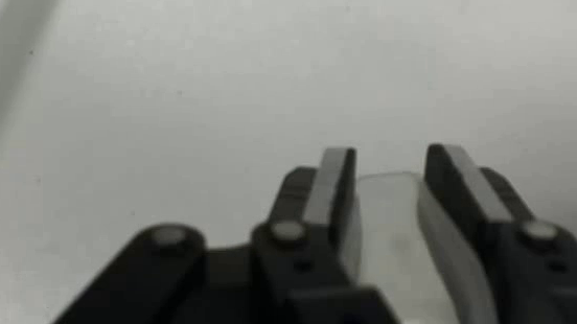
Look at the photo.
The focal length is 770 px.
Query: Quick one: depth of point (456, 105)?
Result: 12 inches
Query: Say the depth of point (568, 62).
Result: 12 inches
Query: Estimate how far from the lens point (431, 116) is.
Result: 12 inches
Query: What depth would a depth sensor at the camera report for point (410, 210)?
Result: 6 inches
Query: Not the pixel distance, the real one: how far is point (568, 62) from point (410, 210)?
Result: 6 inches
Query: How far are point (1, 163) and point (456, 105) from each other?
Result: 8 inches
